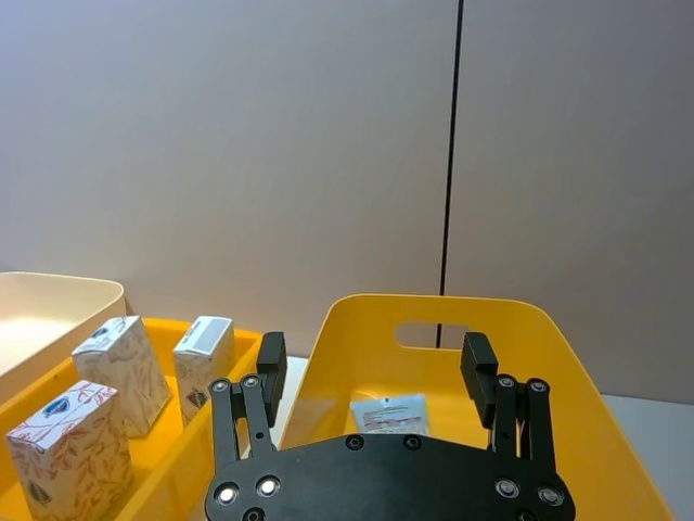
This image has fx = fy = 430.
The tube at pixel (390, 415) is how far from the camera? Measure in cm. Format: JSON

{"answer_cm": 42.6}

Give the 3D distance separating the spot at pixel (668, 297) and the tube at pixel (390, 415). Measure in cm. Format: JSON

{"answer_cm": 29.0}

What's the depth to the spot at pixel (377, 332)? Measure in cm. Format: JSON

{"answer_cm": 43.8}

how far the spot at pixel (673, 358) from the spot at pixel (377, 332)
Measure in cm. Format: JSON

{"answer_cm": 29.9}

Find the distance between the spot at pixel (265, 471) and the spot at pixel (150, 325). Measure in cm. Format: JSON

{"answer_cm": 41.4}

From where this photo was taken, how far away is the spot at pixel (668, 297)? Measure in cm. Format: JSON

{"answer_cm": 40.3}

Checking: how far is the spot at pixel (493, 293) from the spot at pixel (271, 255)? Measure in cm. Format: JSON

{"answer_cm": 24.7}

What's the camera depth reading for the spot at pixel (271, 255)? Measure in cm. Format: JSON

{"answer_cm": 49.0}

